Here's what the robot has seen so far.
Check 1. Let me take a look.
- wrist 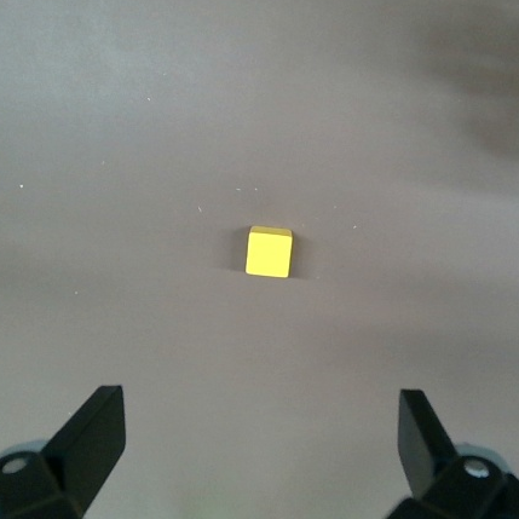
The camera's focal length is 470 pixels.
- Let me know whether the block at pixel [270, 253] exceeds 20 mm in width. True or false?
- True
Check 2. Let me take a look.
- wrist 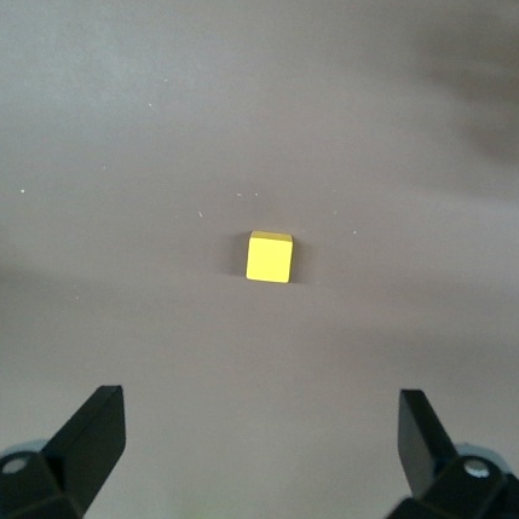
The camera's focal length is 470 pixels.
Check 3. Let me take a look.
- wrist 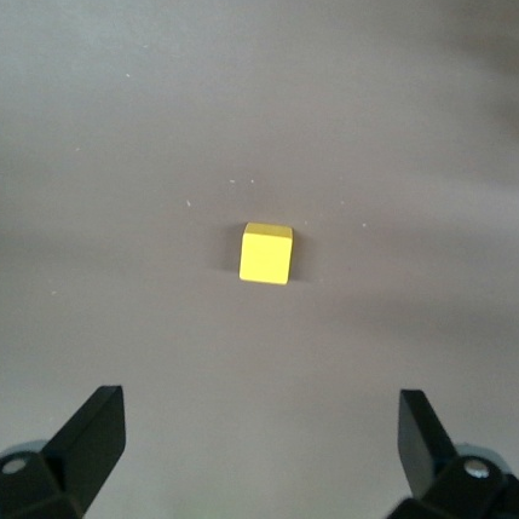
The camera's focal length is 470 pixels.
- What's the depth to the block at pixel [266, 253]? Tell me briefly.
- Roughly 480 mm from the viewpoint.
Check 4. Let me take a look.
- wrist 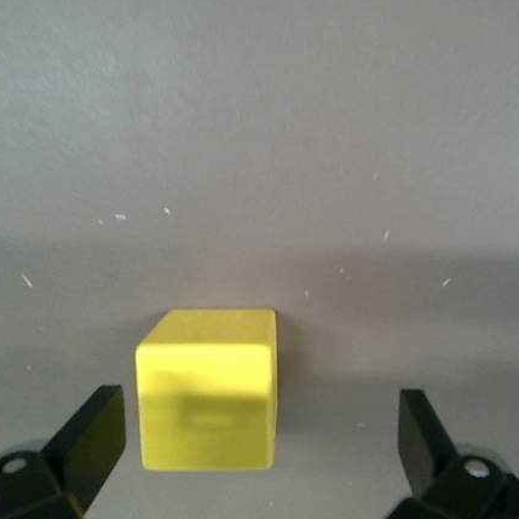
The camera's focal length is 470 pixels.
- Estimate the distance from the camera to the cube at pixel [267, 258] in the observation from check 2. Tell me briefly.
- Looks like 548 mm.
